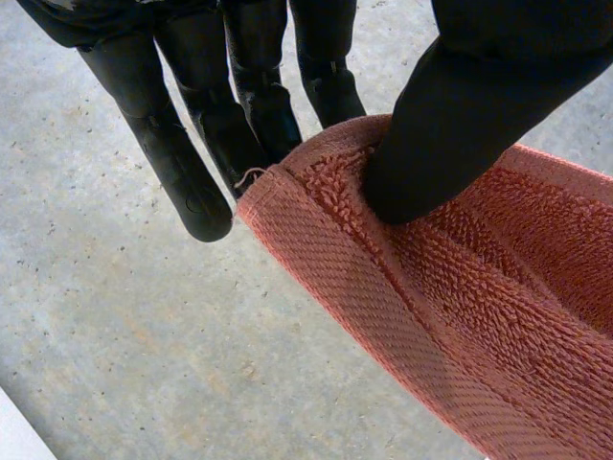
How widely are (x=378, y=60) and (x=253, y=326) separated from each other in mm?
654

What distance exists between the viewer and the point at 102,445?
0.64 meters

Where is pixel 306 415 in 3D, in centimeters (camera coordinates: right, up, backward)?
(-0.2, -32.6, -66.9)

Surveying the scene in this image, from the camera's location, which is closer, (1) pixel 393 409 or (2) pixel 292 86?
(1) pixel 393 409

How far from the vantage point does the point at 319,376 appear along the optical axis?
27.07 inches

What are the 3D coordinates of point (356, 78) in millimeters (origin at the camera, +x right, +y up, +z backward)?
(112, 353, -853)

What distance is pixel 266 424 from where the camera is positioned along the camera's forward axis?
0.66 meters

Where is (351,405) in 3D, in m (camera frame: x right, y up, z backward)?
(0.079, -0.313, -0.679)

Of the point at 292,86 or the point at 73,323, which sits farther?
the point at 292,86

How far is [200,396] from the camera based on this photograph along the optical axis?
0.66 m

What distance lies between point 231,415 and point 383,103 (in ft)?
2.33

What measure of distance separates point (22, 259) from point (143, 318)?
0.848 ft

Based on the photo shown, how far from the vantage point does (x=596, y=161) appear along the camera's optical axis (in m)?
0.84

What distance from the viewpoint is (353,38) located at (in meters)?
0.88

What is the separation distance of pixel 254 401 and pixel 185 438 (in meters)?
0.13

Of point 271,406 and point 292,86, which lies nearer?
point 271,406

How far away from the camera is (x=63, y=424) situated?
2.094ft

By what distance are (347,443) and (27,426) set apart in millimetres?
546

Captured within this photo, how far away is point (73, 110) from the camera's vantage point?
78.6 centimetres

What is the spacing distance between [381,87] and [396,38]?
142mm

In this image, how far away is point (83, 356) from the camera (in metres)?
0.67
